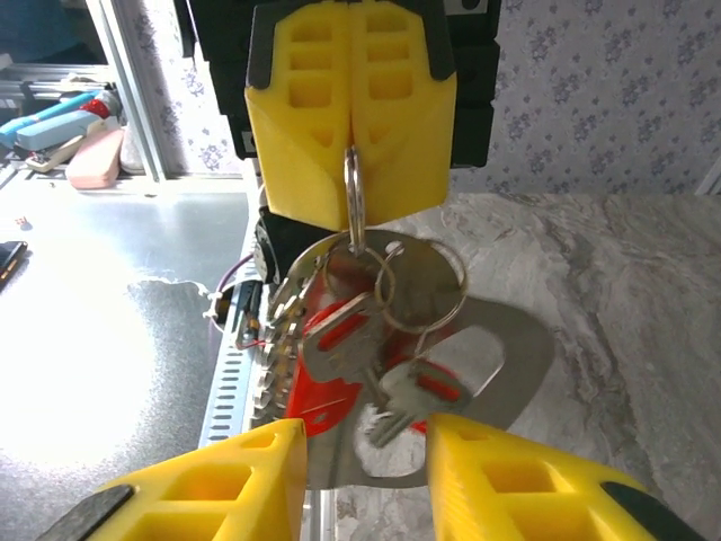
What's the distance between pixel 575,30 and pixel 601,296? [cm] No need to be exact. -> 39
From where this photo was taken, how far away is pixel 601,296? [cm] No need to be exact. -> 58
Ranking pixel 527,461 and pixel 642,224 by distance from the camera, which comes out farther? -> pixel 642,224
